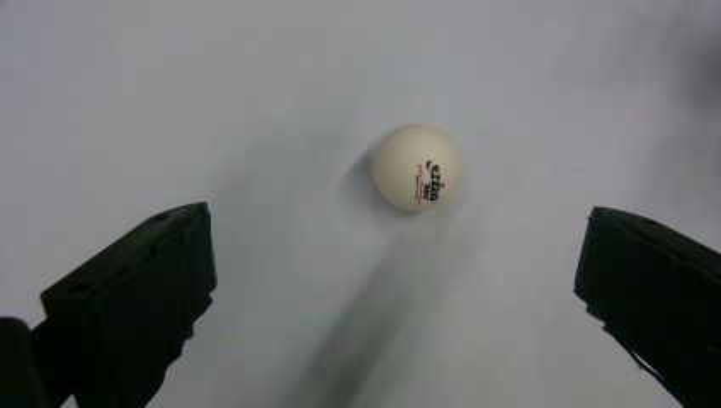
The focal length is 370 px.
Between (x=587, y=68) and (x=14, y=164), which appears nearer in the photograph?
(x=14, y=164)

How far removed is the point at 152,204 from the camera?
0.575ft

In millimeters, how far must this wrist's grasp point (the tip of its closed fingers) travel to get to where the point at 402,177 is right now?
47

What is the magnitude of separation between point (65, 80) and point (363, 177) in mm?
168

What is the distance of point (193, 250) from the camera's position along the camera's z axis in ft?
0.247

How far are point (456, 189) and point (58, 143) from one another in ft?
0.663

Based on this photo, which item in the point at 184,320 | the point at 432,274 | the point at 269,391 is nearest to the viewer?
the point at 184,320

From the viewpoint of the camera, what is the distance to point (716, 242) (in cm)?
19.1

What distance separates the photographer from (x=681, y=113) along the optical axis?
220 mm

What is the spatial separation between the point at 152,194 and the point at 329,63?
118 mm

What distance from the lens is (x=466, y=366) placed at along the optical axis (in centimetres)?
16.0

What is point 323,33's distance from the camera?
0.221m

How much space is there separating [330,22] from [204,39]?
7.5cm

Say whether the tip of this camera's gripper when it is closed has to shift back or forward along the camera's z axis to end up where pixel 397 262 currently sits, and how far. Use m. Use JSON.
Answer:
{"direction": "forward", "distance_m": 0.061}

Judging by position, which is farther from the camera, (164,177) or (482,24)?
(482,24)

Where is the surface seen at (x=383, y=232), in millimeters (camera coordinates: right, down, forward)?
(11, 13, 179)

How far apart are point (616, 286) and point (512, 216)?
117mm

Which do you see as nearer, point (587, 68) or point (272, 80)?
point (272, 80)

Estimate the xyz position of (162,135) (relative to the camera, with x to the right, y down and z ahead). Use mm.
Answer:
(-102, -36, 189)

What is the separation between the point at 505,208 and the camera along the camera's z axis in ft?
0.620

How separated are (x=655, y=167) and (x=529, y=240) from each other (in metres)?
0.092

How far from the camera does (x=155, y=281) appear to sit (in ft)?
0.215

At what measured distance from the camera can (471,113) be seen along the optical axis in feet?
0.684

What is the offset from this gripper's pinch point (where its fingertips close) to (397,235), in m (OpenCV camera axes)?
(0.008, 0.008, 0.066)

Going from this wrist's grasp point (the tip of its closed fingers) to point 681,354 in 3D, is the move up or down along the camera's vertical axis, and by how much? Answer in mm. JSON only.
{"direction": "down", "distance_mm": 18}

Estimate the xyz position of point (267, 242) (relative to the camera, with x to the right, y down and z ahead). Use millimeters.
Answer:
(-44, 18, 173)

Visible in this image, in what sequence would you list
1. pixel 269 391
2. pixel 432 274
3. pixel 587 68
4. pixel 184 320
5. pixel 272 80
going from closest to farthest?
1. pixel 184 320
2. pixel 269 391
3. pixel 432 274
4. pixel 272 80
5. pixel 587 68
